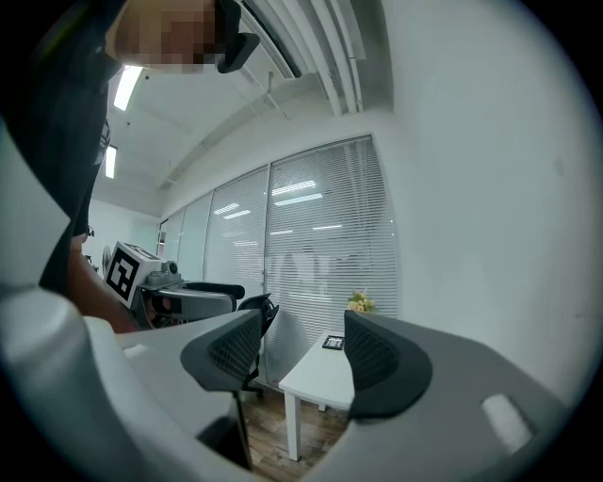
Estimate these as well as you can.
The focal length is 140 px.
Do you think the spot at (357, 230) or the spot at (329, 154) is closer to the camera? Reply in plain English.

In this photo, of the spot at (357, 230) and the spot at (329, 154), the one closer to the camera is the spot at (357, 230).

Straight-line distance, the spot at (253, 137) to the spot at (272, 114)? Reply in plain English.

Measured point to point, the spot at (253, 137) and the spot at (272, 114) are 0.48 m apart.

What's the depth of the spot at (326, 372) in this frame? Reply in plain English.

The depth of the spot at (326, 372) is 0.51 m.

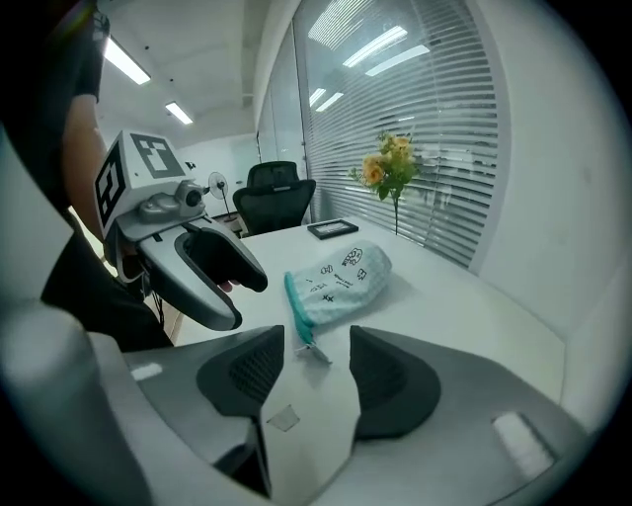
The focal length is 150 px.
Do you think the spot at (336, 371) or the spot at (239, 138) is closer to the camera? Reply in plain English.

In this photo, of the spot at (336, 371) and the spot at (239, 138), the one closer to the camera is the spot at (336, 371).

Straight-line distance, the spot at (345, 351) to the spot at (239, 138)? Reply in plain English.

Measured point to point, the spot at (345, 351) and the spot at (239, 138) are 5.49 m apart.

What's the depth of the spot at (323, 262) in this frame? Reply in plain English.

The depth of the spot at (323, 262) is 0.31 m.

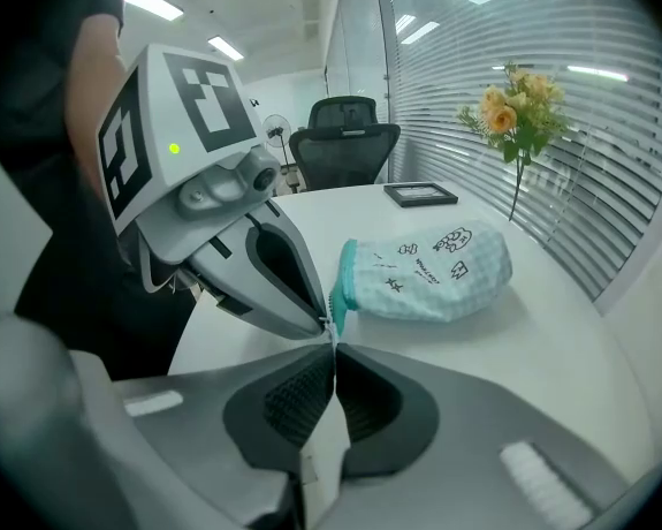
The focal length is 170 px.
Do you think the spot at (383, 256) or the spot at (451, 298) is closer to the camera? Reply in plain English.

In this photo, of the spot at (383, 256) and the spot at (451, 298), the one closer to the camera is the spot at (451, 298).

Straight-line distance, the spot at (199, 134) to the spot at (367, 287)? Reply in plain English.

Measured point to point, the spot at (199, 134) and the spot at (367, 287) are 0.17 m apart.

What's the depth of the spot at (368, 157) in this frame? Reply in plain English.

The depth of the spot at (368, 157) is 0.78 m.

